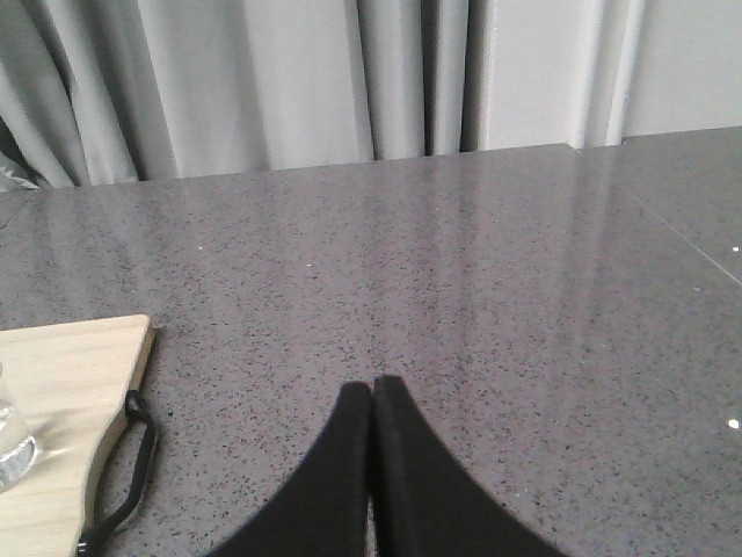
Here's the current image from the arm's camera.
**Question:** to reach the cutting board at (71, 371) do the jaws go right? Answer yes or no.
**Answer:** no

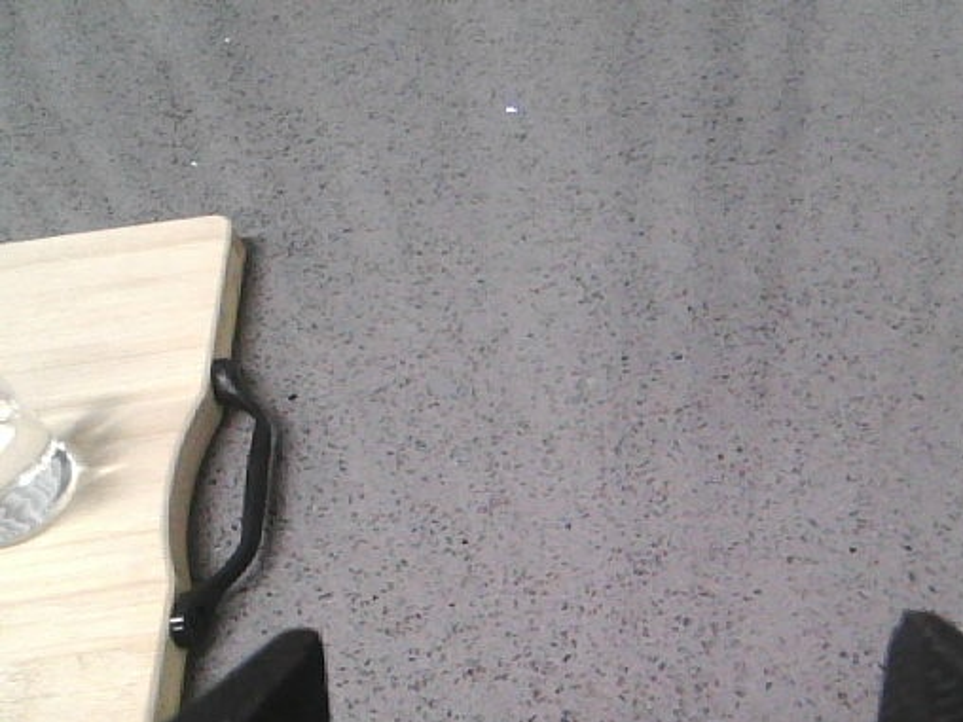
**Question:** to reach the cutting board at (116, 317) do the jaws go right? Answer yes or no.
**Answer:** no

